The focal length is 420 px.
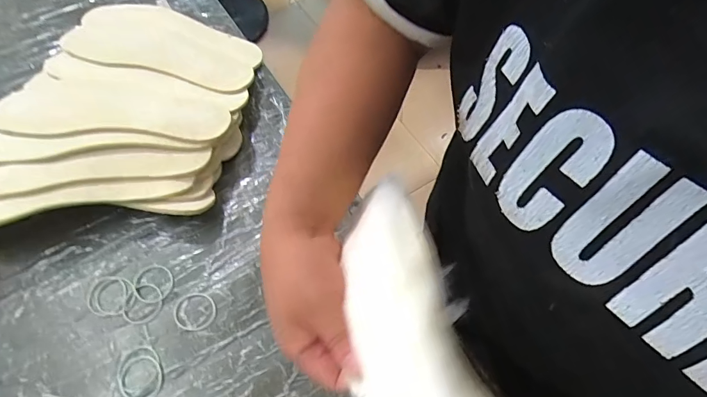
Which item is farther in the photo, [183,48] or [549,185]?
[183,48]

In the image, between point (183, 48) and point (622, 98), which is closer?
point (622, 98)

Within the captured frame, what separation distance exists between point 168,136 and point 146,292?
0.565 feet

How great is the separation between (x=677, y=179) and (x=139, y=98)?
1.686 ft

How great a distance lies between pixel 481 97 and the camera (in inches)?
10.13

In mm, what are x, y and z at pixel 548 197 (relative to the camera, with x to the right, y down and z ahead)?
(102, -1, 219)

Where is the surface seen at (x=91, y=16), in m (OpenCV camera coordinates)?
(-0.377, -0.263, 0.606)

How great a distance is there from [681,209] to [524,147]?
0.239 ft

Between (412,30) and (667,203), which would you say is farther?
(412,30)

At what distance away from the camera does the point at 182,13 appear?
62.3 cm

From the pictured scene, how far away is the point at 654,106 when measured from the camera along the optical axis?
0.586ft

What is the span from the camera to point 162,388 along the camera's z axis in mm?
407

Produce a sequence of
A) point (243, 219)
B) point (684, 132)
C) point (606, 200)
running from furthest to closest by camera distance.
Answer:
point (243, 219) > point (606, 200) > point (684, 132)

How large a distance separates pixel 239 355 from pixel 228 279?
0.080 meters

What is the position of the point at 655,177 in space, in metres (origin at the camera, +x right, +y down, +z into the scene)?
(0.134, -0.009, 0.187)

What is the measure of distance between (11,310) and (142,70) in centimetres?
30.8

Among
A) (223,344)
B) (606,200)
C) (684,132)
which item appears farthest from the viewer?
(223,344)

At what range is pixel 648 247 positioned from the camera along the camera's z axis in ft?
0.655

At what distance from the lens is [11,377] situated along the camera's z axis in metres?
0.408

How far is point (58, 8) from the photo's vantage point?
0.624 meters

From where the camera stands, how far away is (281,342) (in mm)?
272

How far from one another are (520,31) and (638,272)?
137 millimetres

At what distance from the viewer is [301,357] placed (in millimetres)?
273
